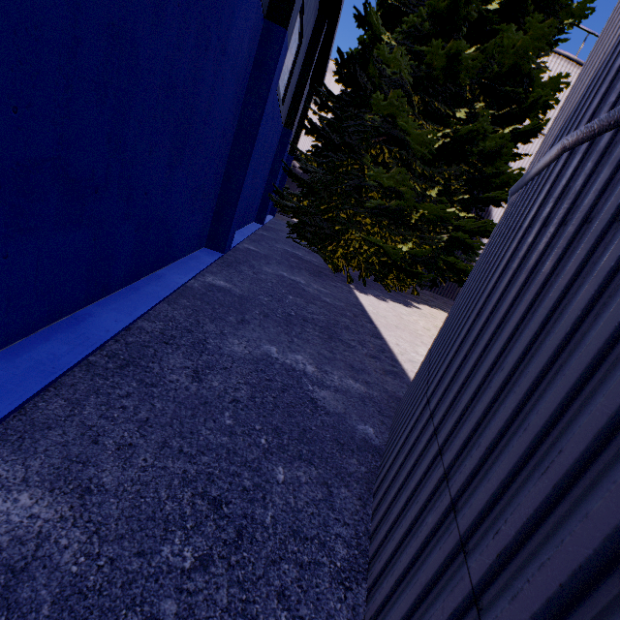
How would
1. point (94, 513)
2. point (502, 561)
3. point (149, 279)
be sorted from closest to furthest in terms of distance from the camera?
point (502, 561) < point (94, 513) < point (149, 279)

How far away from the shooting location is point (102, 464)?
6.49ft

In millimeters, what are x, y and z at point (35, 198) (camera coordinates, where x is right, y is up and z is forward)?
(-2038, 830, 2301)

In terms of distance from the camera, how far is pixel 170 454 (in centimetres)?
221

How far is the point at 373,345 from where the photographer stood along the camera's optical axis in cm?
590

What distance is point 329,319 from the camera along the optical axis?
6.41m

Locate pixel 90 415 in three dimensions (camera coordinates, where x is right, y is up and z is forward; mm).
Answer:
(-1613, -773, 2279)

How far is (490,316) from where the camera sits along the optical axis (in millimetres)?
1831

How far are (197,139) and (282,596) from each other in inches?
225

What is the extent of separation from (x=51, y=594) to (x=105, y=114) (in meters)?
3.35

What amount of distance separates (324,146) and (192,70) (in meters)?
7.47

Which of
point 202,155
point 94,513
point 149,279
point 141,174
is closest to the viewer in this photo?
point 94,513

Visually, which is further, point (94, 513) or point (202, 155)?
point (202, 155)

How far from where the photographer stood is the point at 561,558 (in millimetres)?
799

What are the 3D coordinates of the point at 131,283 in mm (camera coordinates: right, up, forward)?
(-2538, 378, 4402)

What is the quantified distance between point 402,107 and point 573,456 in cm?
972

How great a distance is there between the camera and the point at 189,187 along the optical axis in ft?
17.8

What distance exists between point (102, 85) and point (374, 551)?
4.09 m

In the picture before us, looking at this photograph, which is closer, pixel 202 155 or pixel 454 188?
pixel 202 155

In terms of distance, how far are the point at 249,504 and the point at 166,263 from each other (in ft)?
15.1

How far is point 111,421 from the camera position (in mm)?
2291

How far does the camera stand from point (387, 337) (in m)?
6.66

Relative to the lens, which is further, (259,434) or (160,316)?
(160,316)
